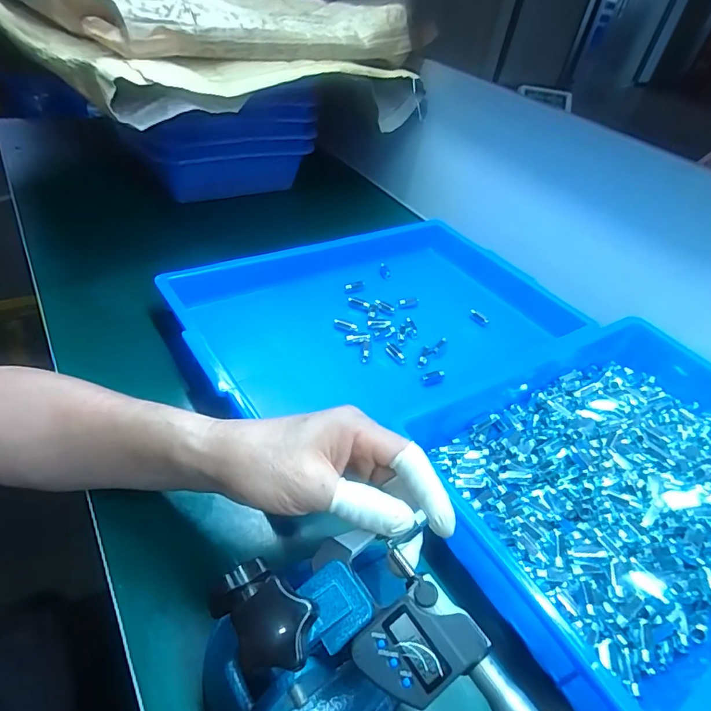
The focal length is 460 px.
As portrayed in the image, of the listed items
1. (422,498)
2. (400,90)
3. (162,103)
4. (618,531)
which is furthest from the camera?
(400,90)

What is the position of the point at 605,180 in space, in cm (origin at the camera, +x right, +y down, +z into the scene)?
(29.2, -20.4, 54.2)

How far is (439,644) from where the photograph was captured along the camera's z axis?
8.70 inches

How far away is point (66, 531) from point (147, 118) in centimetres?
49.4

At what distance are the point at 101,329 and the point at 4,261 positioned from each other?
5.431 feet

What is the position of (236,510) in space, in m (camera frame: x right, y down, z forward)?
(-0.092, 0.120, 0.360)

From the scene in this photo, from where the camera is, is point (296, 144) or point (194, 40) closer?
point (194, 40)

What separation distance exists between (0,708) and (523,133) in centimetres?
78.6

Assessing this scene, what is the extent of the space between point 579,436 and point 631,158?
1.049ft

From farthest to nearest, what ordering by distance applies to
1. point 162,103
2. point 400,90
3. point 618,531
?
point 400,90 > point 162,103 > point 618,531

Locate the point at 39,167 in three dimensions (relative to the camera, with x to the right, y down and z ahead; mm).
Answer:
(-521, -311, 765)

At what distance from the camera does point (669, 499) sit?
0.38 meters

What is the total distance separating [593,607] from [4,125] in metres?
1.09

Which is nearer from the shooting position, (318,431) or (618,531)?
(318,431)

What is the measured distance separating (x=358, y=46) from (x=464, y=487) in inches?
21.55

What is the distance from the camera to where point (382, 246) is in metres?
0.65

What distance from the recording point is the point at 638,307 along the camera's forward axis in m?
0.56

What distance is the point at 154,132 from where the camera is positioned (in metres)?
0.61

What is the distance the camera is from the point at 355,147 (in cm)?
77.3

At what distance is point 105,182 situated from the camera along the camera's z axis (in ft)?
2.50

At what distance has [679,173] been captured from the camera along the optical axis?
48.7cm

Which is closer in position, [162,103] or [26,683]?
[26,683]

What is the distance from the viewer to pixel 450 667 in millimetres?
215
